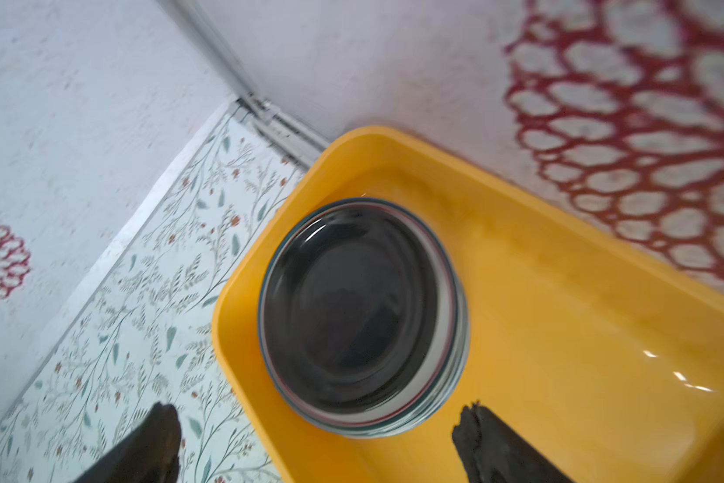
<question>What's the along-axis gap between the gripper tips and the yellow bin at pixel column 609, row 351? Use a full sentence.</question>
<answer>The yellow bin at pixel column 609, row 351 is 9.1 centimetres ahead.</answer>
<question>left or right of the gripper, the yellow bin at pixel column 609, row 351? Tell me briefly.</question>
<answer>Right, as far as I can tell.</answer>
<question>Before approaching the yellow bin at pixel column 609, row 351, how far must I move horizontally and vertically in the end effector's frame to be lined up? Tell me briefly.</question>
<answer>You'd move 20.1 centimetres right and 6.1 centimetres down.</answer>
